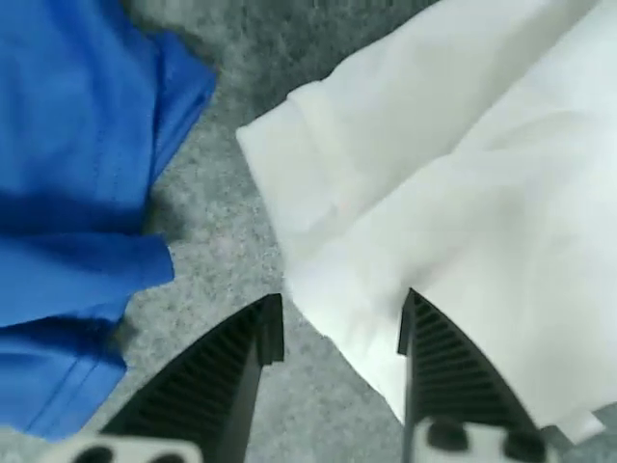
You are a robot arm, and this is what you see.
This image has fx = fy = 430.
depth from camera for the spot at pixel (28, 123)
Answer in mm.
131
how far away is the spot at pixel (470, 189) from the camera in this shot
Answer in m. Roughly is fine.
0.15
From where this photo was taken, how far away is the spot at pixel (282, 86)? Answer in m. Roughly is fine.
0.14
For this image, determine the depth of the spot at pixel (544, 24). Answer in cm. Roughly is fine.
14
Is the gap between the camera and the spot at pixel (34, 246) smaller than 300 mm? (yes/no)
Yes
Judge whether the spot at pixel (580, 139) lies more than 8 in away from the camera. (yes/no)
No
